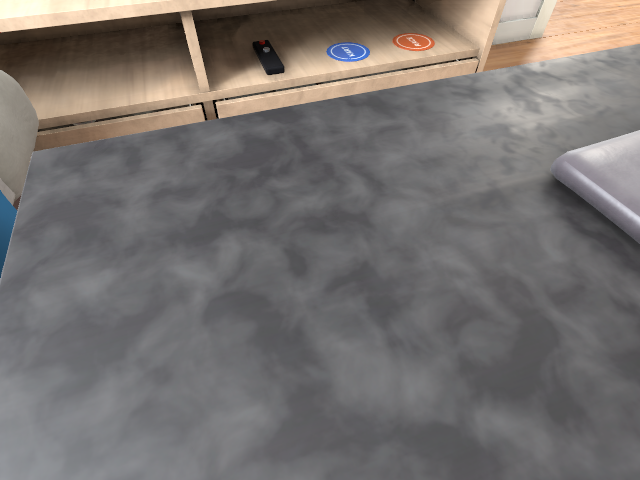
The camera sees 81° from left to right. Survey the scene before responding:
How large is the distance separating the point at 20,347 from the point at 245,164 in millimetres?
244

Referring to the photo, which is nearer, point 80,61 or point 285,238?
point 285,238

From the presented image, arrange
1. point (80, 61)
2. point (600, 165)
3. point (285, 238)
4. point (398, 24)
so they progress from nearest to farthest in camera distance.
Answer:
point (285, 238), point (600, 165), point (80, 61), point (398, 24)

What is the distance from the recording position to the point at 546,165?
1.300 feet

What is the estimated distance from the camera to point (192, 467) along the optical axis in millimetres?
218

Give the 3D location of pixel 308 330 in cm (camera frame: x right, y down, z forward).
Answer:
(-0.8, 6.6, 27.4)

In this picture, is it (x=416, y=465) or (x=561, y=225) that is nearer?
(x=416, y=465)

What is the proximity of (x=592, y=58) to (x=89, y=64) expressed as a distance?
1.11 metres

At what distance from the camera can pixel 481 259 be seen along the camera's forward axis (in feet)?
1.03

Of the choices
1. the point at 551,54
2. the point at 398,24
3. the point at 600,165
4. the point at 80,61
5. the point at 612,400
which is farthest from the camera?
the point at 551,54

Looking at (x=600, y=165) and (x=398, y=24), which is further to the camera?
(x=398, y=24)

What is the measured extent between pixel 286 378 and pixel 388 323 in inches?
3.30

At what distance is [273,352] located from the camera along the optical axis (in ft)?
0.86

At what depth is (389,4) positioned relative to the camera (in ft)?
4.14

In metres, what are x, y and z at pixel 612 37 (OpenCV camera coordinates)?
(1.323, -0.916, 1.692)

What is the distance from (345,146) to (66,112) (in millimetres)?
742

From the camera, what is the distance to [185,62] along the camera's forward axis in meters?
0.99

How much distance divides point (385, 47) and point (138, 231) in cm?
95.1

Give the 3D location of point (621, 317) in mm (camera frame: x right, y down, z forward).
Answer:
(226, 58, 280)

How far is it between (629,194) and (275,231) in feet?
1.03

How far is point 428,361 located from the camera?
0.848 feet

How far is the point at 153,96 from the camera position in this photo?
2.867ft

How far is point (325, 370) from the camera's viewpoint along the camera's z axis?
255 mm
